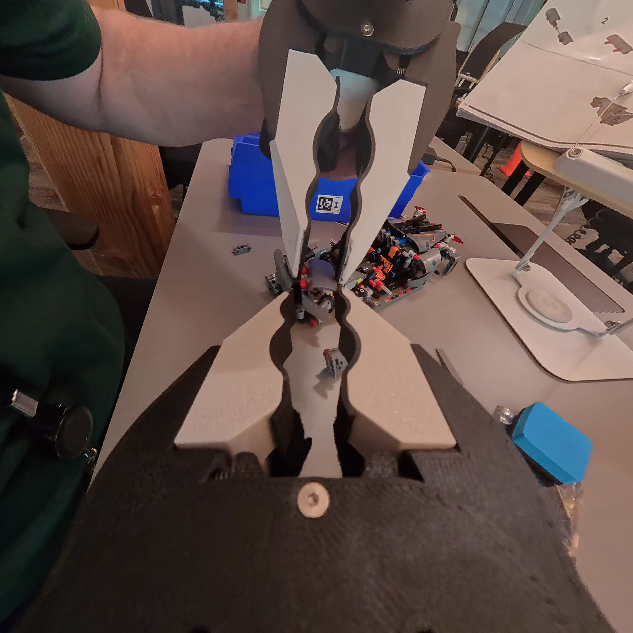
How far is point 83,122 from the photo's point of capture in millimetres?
266

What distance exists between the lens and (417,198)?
0.577 metres

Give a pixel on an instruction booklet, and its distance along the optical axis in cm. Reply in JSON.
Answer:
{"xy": [565, 68], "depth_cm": 31.5}

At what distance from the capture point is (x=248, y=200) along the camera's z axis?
0.399 metres

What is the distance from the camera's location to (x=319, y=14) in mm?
117

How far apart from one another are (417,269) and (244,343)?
1.002ft

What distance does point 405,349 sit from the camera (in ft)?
0.300

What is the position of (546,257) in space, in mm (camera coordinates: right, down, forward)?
(438, -113, 507)

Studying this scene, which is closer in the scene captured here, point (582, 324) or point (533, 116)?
point (533, 116)

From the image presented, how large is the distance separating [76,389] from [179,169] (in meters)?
0.973

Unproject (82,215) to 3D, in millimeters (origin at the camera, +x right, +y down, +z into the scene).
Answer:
(-529, -230, 601)

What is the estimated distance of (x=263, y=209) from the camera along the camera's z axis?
16.37 inches

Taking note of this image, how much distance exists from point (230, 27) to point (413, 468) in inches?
11.90

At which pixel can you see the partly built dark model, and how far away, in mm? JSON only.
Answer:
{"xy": [404, 260], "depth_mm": 349}

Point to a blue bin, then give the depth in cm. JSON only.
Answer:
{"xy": [253, 178], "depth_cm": 37.1}

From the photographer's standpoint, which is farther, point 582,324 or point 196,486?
point 582,324

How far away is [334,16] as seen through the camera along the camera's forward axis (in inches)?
4.64

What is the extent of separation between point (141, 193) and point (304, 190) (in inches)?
25.20

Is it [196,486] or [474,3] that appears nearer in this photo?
[196,486]

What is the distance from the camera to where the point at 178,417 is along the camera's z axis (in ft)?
0.224
